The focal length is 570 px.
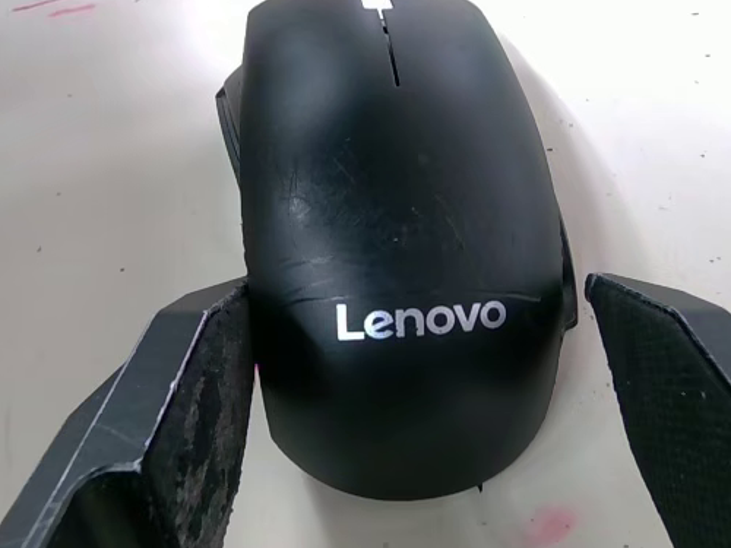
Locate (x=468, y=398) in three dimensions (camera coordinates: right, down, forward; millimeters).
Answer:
(17, 20, 93)

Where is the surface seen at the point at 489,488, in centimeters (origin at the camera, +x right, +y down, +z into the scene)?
(2.1, 3.6, 9.7)

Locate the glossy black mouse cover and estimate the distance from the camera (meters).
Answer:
[394, 231], 0.095 meters

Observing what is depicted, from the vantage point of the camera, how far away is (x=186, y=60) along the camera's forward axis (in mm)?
167

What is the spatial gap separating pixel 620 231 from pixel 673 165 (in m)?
0.024

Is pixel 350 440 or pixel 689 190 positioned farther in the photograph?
pixel 689 190

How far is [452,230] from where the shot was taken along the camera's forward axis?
0.316 ft

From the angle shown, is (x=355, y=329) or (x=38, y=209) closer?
(x=355, y=329)

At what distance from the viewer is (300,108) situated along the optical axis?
0.111m

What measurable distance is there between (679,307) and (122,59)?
0.167 meters

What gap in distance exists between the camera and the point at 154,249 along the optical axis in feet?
0.433

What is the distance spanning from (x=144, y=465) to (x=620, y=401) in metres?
0.074

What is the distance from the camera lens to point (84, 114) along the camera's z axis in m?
0.161

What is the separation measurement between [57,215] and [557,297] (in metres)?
0.119

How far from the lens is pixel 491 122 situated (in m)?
0.111

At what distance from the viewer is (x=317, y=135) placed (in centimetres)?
10.6

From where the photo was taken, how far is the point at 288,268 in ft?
0.316

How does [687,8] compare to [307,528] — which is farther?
[687,8]
